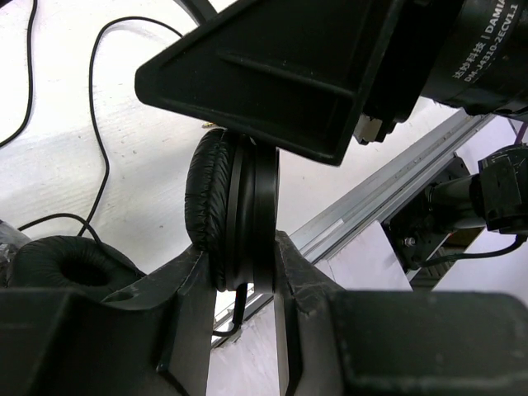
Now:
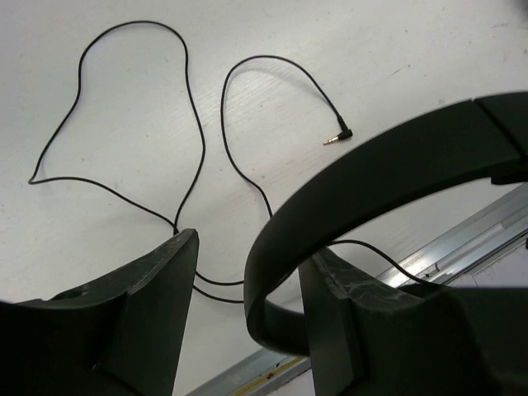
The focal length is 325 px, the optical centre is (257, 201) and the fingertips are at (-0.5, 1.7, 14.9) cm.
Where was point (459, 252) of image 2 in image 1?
[315, 241]
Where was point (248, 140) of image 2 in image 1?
[118, 108]
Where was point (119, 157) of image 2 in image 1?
out of view
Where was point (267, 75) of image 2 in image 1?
[138, 35]
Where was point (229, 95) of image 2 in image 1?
[100, 51]
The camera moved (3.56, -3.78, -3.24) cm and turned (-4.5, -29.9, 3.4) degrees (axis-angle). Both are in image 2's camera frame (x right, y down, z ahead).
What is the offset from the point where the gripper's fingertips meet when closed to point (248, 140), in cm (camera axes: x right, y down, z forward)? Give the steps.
Match in image 1: (118, 108)
Lens distortion: small
Corrected for the turn = (118, 108) rotated by (4.5, 29.9, -3.4) degrees = (289, 91)
Shift in y = 91 - 140 = -49 px
Pixels from centre = 91 - 201 = -110 px
Depth = (focal length * move down - pixels from centre * move ahead) / shift = (325 * (-3.78) - (-110) * (-3.24)) / (-49) = (-1228.5 - 356.4) / (-49) = -1584.9 / (-49) = 32.3 cm
Right of the camera = (x - centre x) * depth / focal length = (248 - 257) * 32.3 / 325 = -0.9 cm
Down from the camera = (y - centre y) * depth / focal length = (140 - 201) * 32.3 / 325 = -6.1 cm
From the fingertips = (right, down, depth) - fingertips = (-0.9, -6.1, 32.3) - (-0.5, 1.7, 14.9) = (-0.4, -7.8, 17.4) cm
Between the fingers? no
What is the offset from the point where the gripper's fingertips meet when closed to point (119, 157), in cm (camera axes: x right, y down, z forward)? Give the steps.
Match in image 1: out of view, so can't triangulate
Depth by eye ≈ 32.2 cm
Right of the camera = (x - centre x) * depth / focal length = (119 - 257) * 32.2 / 325 = -13.7 cm
Down from the camera = (y - centre y) * depth / focal length = (157 - 201) * 32.2 / 325 = -4.4 cm
From the fingertips = (right, down, depth) - fingertips = (-13.7, -4.4, 32.2) - (-0.5, 1.7, 14.9) = (-13.2, -6.1, 17.3) cm
Between the fingers? no
